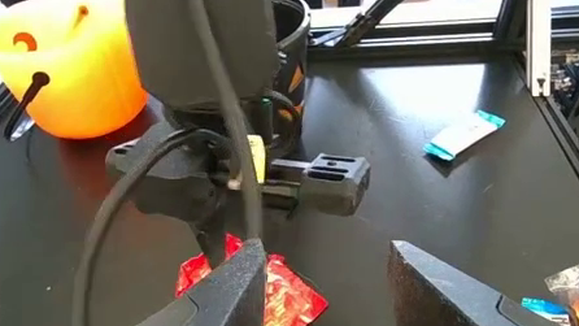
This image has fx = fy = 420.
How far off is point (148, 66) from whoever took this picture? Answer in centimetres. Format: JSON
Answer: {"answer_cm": 18.1}
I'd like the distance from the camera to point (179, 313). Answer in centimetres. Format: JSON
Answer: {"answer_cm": 6.6}
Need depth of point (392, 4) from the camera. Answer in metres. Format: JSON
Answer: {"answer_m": 0.567}
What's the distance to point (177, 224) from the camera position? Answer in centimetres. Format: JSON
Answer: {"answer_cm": 41.1}
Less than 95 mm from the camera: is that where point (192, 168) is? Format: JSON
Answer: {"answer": false}
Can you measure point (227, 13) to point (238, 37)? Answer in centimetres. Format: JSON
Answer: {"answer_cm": 1.0}
